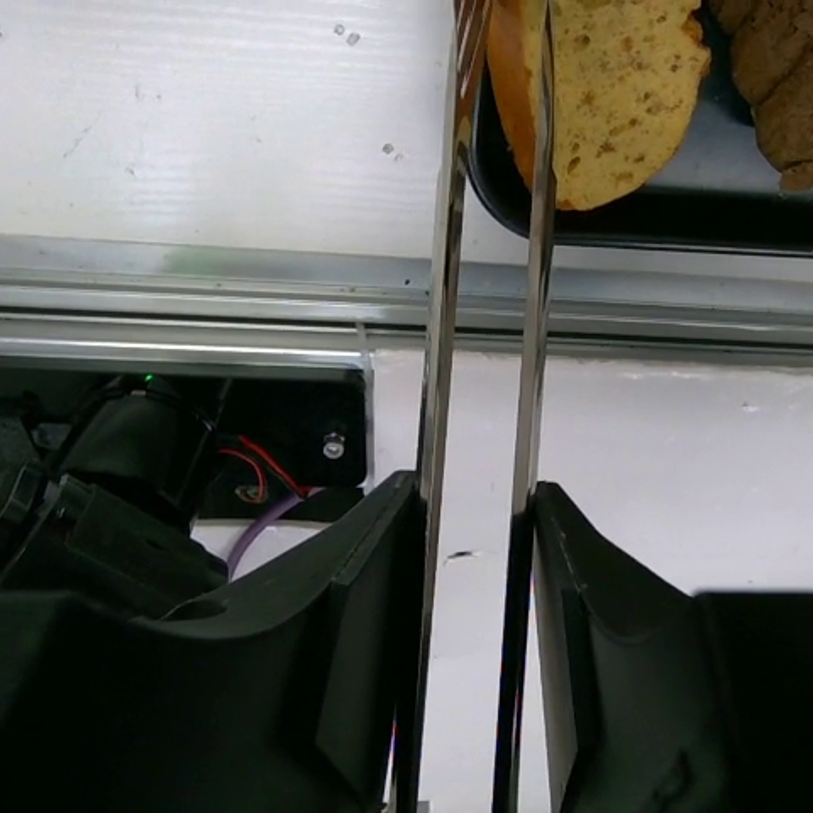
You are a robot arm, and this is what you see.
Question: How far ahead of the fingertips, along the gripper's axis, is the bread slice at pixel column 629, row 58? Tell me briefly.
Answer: About 14.2 centimeters, forward only.

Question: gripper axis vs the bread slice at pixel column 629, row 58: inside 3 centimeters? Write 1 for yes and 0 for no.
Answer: 0

